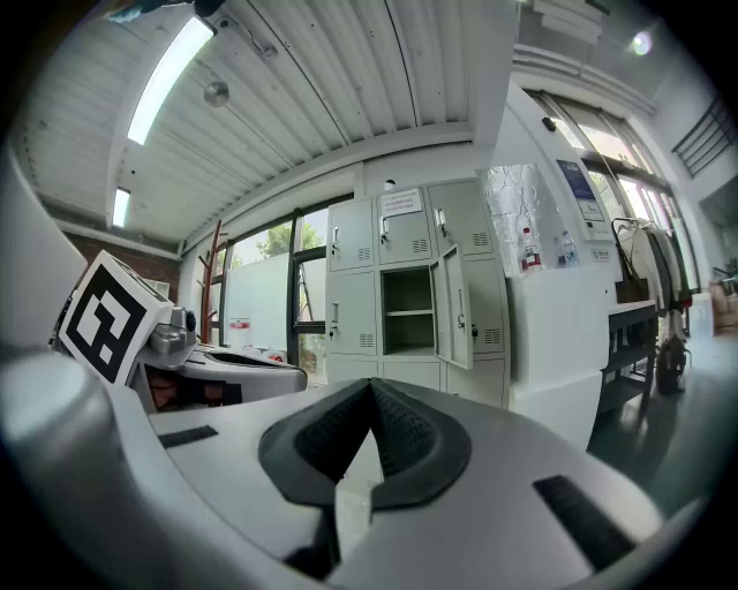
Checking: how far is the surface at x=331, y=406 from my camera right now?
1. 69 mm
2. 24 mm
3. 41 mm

1.

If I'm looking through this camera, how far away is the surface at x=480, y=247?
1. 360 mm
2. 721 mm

2.

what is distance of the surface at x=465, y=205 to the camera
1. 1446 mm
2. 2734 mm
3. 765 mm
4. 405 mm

3.

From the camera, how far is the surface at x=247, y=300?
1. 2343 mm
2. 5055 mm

1.

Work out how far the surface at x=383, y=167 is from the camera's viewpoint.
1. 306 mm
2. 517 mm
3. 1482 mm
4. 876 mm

3.

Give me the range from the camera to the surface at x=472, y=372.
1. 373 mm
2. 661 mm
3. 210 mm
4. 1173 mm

2.

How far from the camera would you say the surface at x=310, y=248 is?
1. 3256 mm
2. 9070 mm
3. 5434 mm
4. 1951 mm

4.

